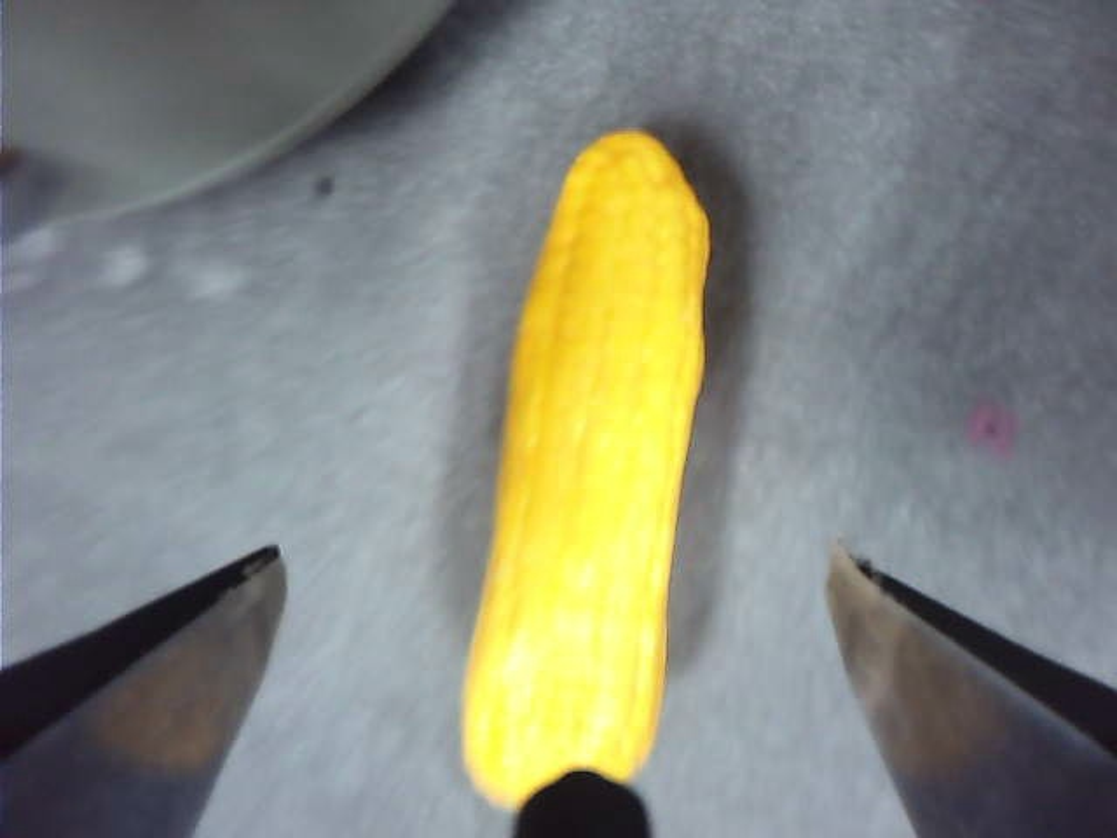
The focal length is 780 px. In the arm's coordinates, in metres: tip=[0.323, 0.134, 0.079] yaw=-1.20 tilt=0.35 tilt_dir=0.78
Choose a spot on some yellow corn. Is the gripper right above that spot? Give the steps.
Yellow corn: pixel (568, 655)
Going straight down, the gripper lands at: (596, 566)
Offset right in the picture ≈ -0.005 m
Offset up in the picture ≈ -0.018 m
Picture right, in the arm's axes = (cos(yaw), sin(yaw)) = (cos(-1.20), sin(-1.20)) = (0.362, -0.932)
Picture up, in the arm's axes = (-sin(yaw), cos(yaw)) = (0.932, 0.362)
Move = offset right × picture right + offset up × picture up = -0.005 × (0.362, -0.932) + (-0.018) × (0.932, 0.362) = (-0.019, -0.002) m
Target = tip + move = (0.323, 0.134) + (-0.019, -0.002) = (0.304, 0.132) m
Distance to move = √((-0.019)² + (-0.002)²) = 0.019 m
Lined up (within 0.02 m)? 0.019 < 0.02, so yes
